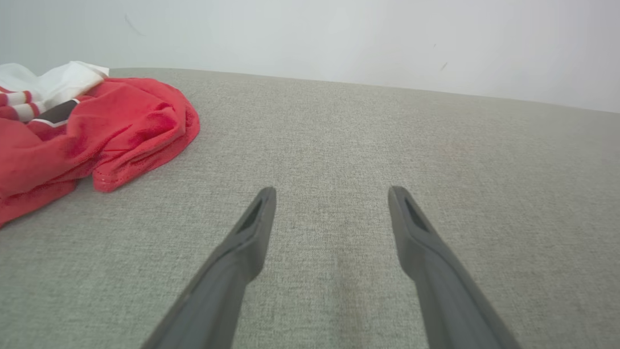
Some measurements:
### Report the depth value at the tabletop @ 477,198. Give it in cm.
19.9 cm

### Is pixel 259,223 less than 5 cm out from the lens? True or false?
false

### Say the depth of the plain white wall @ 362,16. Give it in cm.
49.4 cm

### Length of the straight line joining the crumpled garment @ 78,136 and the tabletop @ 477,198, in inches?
10.6 in

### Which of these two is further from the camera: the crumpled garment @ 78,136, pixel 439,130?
pixel 439,130

